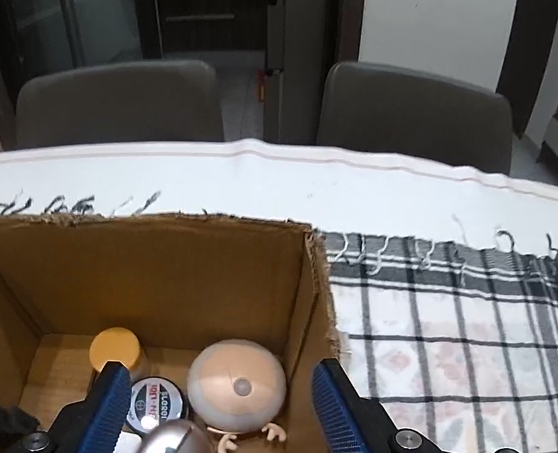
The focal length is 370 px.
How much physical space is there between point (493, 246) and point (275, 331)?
33.2 cm

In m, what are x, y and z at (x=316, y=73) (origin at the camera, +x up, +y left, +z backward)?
(0.648, -0.173, -1.478)

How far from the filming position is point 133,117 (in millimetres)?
533

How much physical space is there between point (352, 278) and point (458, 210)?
0.707 feet

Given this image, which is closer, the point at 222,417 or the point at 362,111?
the point at 222,417

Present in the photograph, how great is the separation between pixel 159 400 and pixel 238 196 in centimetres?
27.2

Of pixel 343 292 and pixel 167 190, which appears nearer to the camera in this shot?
pixel 343 292

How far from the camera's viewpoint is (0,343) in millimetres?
213

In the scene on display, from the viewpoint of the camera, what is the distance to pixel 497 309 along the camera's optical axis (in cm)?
35.0

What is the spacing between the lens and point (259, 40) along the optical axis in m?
2.93

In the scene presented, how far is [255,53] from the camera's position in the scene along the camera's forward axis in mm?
3017

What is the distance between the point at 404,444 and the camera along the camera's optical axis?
71 mm

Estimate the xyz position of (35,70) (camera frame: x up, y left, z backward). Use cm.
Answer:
(73.1, 101.7, -127.0)

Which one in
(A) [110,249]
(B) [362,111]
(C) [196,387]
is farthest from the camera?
(B) [362,111]

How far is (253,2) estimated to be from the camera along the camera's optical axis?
270.4 cm

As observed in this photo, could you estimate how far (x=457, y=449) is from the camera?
241 millimetres

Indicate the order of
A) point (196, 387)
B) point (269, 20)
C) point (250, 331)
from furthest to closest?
point (269, 20), point (250, 331), point (196, 387)

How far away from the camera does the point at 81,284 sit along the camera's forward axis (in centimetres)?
22.8

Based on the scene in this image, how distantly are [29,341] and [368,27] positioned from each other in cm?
129.3

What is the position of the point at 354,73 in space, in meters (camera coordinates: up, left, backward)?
(0.246, -0.127, -0.556)

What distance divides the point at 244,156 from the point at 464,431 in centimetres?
42.7

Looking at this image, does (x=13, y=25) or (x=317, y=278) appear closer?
(x=317, y=278)

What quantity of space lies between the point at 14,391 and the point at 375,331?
1.048 ft
